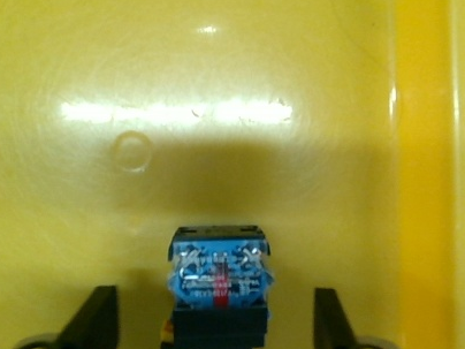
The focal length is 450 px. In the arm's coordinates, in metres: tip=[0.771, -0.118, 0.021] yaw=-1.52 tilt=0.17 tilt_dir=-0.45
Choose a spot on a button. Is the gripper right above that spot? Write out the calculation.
Button: pixel (220, 288)
Where the gripper would land: (218, 308)
Offset right in the picture: about 0.001 m
Offset up in the picture: about 0.010 m
Picture right, in the arm's axes = (cos(yaw), sin(yaw)) = (cos(-1.52), sin(-1.52)) = (0.051, -0.999)
Picture up, in the arm's axes = (-sin(yaw), cos(yaw)) = (0.999, 0.051)
Move = offset right * picture right + offset up * picture up = 0.001 * (0.051, -0.999) + 0.010 * (0.999, 0.051) = (0.010, 0.000) m
New position = tip + move = (0.771, -0.118) + (0.010, 0.000) = (0.781, -0.118) m
Length of the move = sqrt(0.010^2 + 0.000^2) = 0.010 m
Lined up (within 0.02 m)? 0.010 < 0.02, so yes
